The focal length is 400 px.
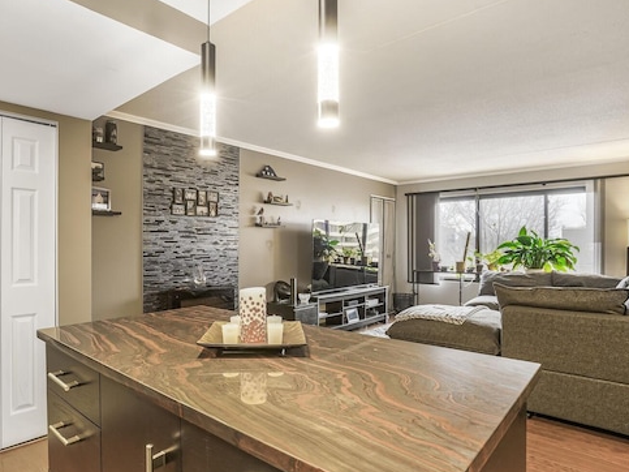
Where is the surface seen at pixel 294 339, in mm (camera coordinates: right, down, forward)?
(-69, 354, 1344)

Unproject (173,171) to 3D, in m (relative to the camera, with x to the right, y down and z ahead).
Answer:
(-1.38, -0.63, 3.81)

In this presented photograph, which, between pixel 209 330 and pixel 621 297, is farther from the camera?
pixel 621 297

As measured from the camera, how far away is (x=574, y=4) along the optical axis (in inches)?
80.9

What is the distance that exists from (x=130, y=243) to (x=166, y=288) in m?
0.55

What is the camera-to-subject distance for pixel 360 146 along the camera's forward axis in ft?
15.7

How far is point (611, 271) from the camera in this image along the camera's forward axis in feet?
18.4

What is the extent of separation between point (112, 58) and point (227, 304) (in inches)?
101

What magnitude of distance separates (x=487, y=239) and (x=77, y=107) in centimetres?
615

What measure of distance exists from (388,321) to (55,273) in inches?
199

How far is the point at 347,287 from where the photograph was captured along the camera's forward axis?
5600 millimetres

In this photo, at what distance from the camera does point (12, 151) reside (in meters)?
2.36

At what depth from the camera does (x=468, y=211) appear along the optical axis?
6928 mm

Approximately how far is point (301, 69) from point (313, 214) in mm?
3061

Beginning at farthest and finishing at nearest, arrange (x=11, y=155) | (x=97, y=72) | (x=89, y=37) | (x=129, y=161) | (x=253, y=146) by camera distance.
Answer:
(x=253, y=146) → (x=129, y=161) → (x=11, y=155) → (x=97, y=72) → (x=89, y=37)

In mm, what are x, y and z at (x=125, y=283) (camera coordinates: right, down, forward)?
(-1672, 421, 3390)

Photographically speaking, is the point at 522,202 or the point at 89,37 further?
the point at 522,202

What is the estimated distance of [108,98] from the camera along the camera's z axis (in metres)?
2.32

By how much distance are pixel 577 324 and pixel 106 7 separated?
10.4ft

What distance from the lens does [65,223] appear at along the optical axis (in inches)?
103

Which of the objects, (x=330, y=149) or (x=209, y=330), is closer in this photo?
(x=209, y=330)

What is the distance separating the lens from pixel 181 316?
1892 mm

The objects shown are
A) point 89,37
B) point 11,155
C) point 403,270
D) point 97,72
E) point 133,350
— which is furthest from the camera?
point 403,270
